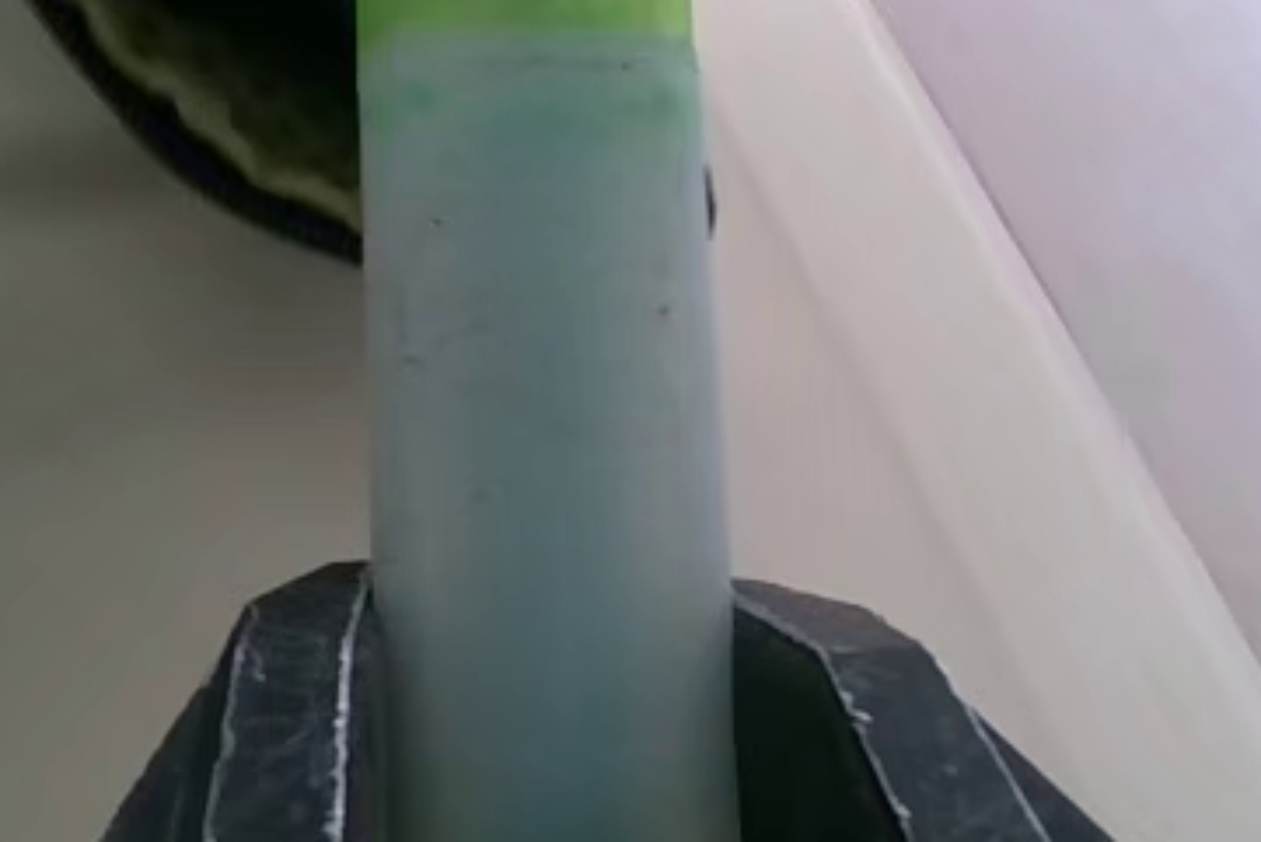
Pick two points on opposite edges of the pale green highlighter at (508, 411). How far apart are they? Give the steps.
Real span ~ 2.2 cm
Opposite edges: (374, 418), (716, 401)
Span in the image = sqrt((716 - 374)**2 + (418 - 401)**2) = 342 px
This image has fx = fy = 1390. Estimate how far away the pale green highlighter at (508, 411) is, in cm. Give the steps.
Depth = focal length * real span / span in the image = 1390 * 2.2 / 342 = 8.9 cm
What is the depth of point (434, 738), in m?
0.08
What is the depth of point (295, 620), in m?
0.08
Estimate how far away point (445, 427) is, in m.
0.09
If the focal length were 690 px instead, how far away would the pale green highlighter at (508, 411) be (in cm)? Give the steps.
Depth = focal length * real span / span in the image = 690 * 2.2 / 342 = 4.4 cm
